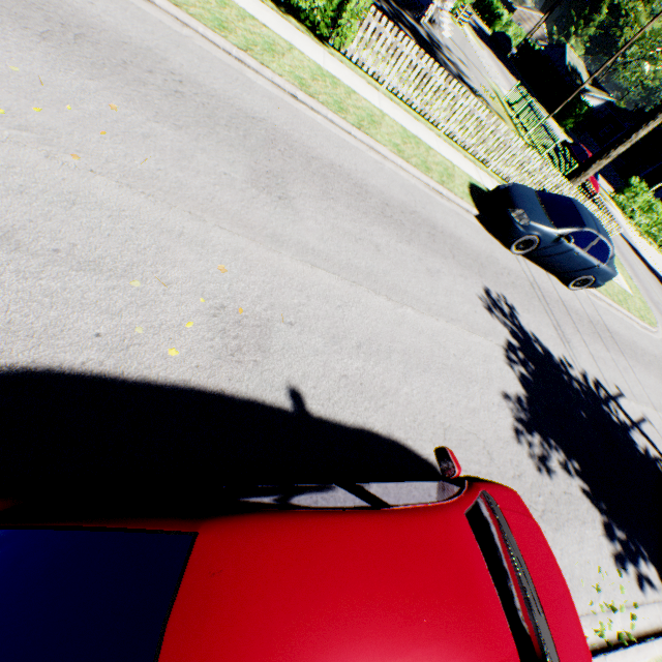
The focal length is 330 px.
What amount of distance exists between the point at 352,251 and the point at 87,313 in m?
3.63

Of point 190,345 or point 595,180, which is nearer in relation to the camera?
point 190,345

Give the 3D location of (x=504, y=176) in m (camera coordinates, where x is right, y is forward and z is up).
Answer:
(6.57, 12.55, 5.86)

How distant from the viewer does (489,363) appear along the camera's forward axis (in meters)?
5.93

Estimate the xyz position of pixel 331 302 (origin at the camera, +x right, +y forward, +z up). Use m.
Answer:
(0.01, 4.48, 0.39)

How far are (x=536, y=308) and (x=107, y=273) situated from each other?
9.01 metres

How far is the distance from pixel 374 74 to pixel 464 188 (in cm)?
436

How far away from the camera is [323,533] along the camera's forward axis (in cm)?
144

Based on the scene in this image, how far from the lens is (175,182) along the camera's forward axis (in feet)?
13.1

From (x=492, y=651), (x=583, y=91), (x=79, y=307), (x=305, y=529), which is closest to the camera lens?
(x=305, y=529)

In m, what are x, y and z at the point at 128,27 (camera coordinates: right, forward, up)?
(-3.02, 4.94, 4.53)

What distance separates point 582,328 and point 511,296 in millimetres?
3544

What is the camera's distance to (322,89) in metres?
7.39

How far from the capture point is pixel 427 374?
4.86 metres

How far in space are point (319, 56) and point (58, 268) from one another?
8.55 metres

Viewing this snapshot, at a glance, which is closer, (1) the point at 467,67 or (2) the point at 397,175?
(2) the point at 397,175

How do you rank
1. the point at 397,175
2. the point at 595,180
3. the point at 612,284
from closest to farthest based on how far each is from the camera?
1. the point at 397,175
2. the point at 612,284
3. the point at 595,180

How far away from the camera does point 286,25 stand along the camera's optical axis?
8.05m

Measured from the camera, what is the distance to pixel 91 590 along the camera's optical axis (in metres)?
1.11

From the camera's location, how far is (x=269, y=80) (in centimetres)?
649

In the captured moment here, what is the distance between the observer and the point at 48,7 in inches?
167

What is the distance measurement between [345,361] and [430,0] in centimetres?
2492

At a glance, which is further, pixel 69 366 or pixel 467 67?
pixel 467 67
